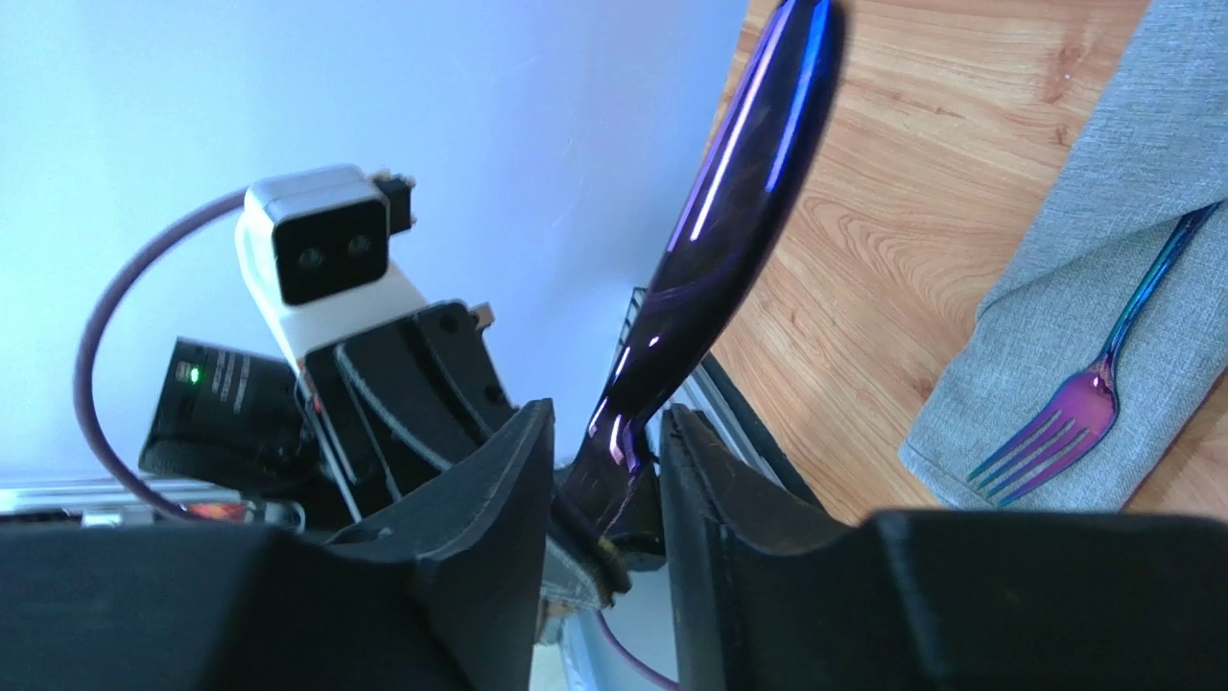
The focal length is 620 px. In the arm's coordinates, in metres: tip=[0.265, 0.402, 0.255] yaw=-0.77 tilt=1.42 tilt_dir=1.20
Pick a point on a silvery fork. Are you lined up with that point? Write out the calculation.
Silvery fork: pixel (1068, 428)
Spot straight below the gripper: (1202, 445)
Gap right in the picture: about -0.032 m
Gap up in the picture: about 0.009 m
Picture right, in the arm's axes = (cos(yaw), sin(yaw)) = (cos(-0.77), sin(-0.77)) = (0.718, -0.696)
Picture up, in the arm's axes = (-sin(yaw), cos(yaw)) = (0.696, 0.718)
Move = gap right * picture right + gap up * picture up = -0.032 * (0.718, -0.696) + 0.009 * (0.696, 0.718) = (-0.017, 0.029) m
Goal = tip + move = (0.265, 0.402) + (-0.017, 0.029) = (0.248, 0.431) m
Distance to move = sqrt((-0.017)^2 + 0.029^2) = 0.034 m
Lined up (within 0.02 m)? 0.034 >= 0.02, so no
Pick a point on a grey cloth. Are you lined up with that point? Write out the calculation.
Grey cloth: pixel (1145, 174)
Spot straight below the gripper: (1202, 445)
Gap right in the picture: about 0.017 m (measured parallel to the ground, though from here the point appears left of the landing spot)
Gap up in the picture: about 0.099 m
Picture right, in the arm's axes = (cos(yaw), sin(yaw)) = (cos(-0.77), sin(-0.77)) = (0.718, -0.696)
Picture up, in the arm's axes = (-sin(yaw), cos(yaw)) = (0.696, 0.718)
Move = gap right * picture right + gap up * picture up = 0.017 * (0.718, -0.696) + 0.099 * (0.696, 0.718) = (0.081, 0.059) m
Goal = tip + move = (0.265, 0.402) + (0.081, 0.059) = (0.346, 0.461) m
Distance to move = sqrt(0.081^2 + 0.059^2) = 0.100 m
Lined up (within 0.02 m)? 0.100 >= 0.02, so no
